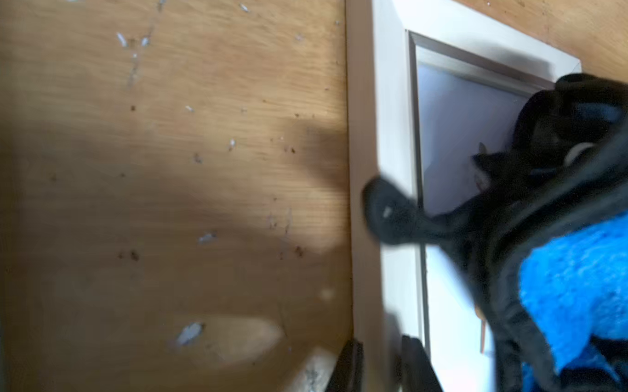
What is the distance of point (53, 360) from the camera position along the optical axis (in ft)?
0.282

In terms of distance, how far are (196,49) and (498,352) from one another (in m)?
0.149

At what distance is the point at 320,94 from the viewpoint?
110mm

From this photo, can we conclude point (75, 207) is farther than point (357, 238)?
No

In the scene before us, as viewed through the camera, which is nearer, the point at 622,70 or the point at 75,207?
the point at 75,207

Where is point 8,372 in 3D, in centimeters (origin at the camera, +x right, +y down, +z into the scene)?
(-6.5, 3.6, 8.4)

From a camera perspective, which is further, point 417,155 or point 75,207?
point 417,155

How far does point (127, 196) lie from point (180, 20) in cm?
4.9

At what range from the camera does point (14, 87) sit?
8.5 cm

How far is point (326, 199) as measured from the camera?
0.110 metres

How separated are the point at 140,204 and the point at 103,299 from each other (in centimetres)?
2.3

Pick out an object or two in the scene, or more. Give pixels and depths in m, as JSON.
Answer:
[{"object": "cloth", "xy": [616, 271], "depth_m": 0.078}]

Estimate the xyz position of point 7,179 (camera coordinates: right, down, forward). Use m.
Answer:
(-0.068, -0.004, 0.084)

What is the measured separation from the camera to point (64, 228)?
8.7 centimetres

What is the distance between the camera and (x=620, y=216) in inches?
2.84

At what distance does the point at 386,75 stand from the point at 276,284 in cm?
7.4

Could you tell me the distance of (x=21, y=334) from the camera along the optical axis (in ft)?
0.277

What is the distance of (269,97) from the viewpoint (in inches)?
4.11
